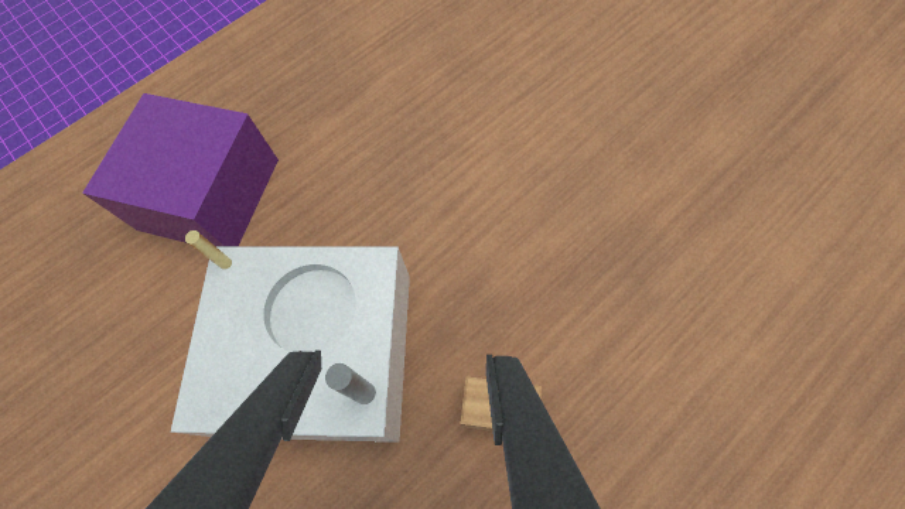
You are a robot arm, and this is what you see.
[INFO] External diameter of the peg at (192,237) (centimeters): 0.7 centimeters
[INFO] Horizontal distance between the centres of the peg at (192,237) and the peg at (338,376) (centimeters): 10.5 centimeters
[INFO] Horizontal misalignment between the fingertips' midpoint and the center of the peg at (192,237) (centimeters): 13.7 centimeters
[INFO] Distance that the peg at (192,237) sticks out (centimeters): 3.4 centimeters
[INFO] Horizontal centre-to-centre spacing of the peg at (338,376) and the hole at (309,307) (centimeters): 5.3 centimeters
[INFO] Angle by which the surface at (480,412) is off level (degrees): 0 deg
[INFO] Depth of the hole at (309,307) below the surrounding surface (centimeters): 0.9 centimeters
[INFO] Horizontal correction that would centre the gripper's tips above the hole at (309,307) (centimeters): 8.3 centimeters
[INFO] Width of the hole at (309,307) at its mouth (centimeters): 4.8 centimeters
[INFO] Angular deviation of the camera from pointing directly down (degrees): 23 deg
